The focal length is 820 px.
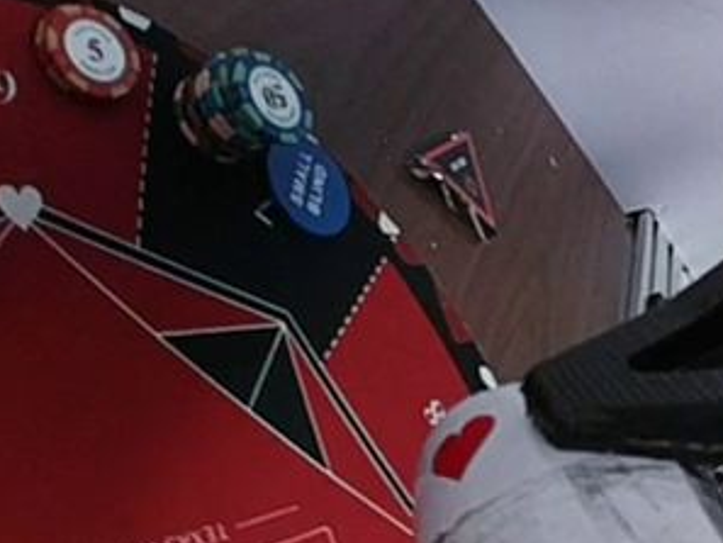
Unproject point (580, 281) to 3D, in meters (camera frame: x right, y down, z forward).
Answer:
(0.148, 0.006, 0.540)

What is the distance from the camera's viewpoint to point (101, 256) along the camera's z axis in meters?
0.26

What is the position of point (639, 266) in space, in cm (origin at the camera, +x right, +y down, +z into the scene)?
(22.3, -0.5, 63.4)

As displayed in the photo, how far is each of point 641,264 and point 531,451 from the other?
0.57 meters

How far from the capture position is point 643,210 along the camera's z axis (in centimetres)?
71.3

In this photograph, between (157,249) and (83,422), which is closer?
(83,422)

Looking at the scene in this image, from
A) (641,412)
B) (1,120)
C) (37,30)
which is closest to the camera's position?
(641,412)

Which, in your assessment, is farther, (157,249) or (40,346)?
(157,249)

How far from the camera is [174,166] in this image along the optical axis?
0.30 meters

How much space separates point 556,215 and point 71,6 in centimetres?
36.8

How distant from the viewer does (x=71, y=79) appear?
27.0cm

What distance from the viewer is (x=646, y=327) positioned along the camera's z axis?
0.405 feet

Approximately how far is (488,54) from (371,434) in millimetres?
349

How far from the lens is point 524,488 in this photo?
0.329 feet

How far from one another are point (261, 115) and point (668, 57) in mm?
451

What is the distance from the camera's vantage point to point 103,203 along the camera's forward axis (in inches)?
10.62

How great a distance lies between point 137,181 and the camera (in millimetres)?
285

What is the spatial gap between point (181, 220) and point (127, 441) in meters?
0.09

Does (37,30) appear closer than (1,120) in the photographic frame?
No

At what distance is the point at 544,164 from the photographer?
0.57 metres

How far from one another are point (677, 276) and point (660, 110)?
0.500 ft

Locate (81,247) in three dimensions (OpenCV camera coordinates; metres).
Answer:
(-0.091, -0.008, 0.256)

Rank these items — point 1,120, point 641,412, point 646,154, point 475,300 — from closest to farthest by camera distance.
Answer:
point 641,412 → point 1,120 → point 475,300 → point 646,154
